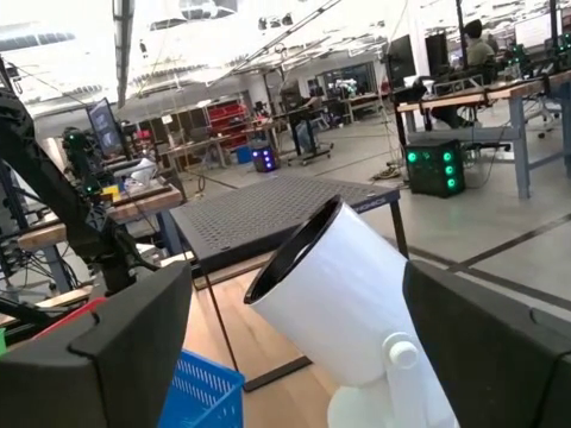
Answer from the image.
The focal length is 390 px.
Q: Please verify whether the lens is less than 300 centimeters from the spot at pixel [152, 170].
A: Yes.
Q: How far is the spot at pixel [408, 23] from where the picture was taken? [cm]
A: 393.4 centimeters, roughly.
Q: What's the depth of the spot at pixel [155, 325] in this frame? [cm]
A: Somewhere near 7.9 centimeters.
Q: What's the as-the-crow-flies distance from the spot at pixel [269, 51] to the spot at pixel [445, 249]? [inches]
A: ~131.9 inches
